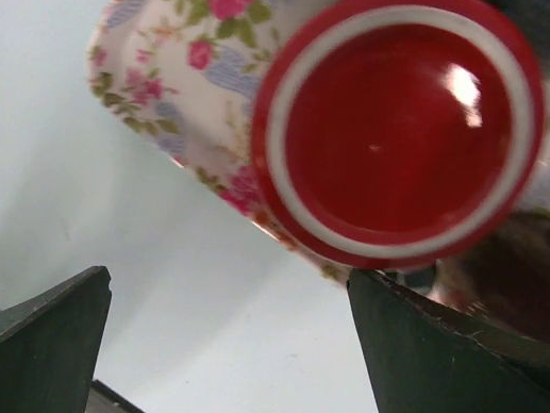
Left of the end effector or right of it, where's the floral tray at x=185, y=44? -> left
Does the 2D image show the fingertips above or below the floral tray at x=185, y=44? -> below
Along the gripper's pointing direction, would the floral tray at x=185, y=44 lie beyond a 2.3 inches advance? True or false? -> true
